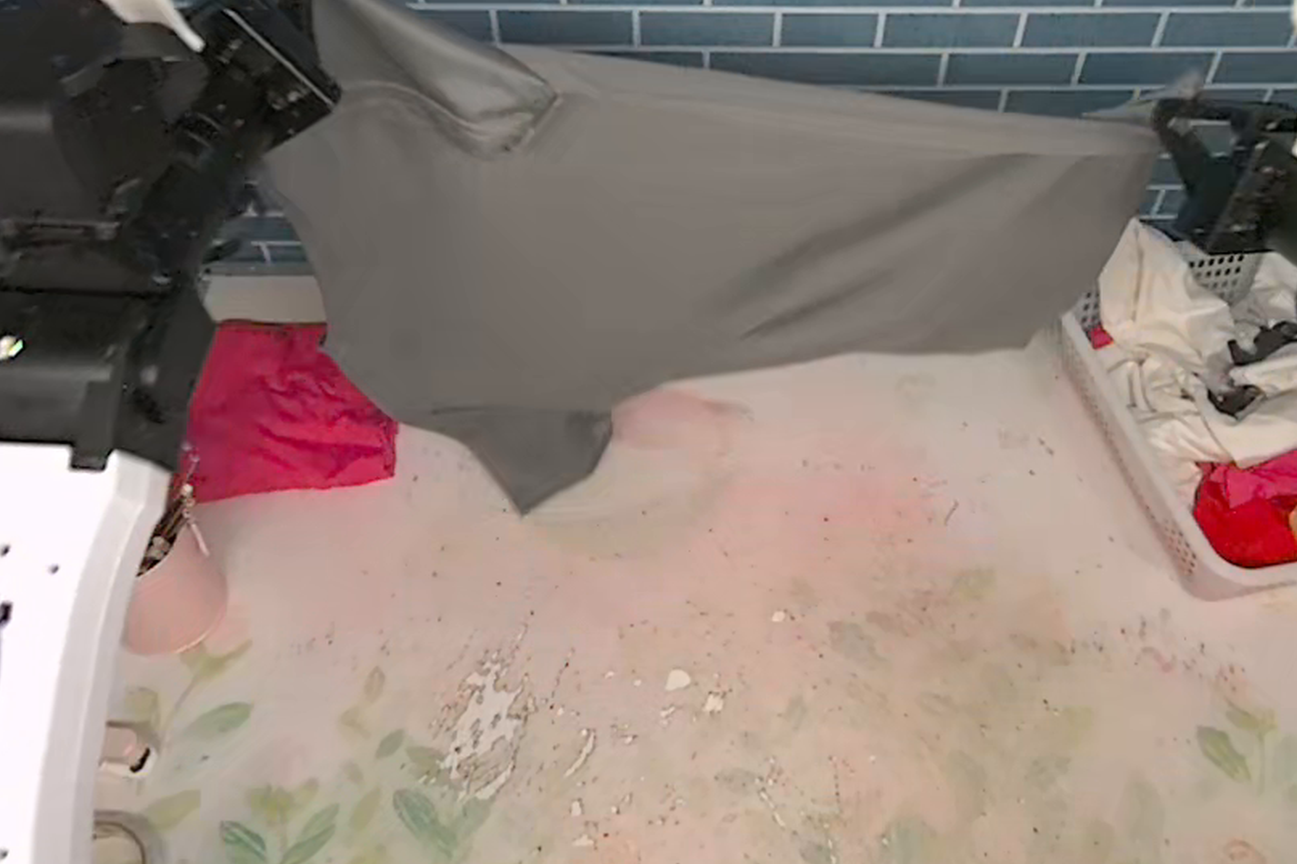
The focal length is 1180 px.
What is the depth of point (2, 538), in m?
0.414
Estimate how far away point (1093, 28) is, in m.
1.056
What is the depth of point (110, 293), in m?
0.468
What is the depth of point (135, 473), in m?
0.438
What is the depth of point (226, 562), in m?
1.009
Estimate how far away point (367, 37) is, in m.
0.625
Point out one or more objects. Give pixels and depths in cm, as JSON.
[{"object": "magenta garment in basket", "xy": [1278, 473], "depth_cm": 101.0}]
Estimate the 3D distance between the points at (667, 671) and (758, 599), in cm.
10.1
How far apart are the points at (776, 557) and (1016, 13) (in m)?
0.518
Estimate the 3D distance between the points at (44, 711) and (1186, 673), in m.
0.839
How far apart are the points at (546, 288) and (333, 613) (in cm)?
34.9
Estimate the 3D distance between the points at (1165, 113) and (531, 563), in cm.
62.4
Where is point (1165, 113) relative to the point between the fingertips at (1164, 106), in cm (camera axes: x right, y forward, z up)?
-0.2, -0.6, -0.5
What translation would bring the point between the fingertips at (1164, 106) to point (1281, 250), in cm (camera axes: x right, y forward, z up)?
2.6, -8.0, -8.8
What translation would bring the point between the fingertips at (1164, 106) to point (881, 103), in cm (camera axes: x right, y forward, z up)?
-15.7, 0.3, 0.3
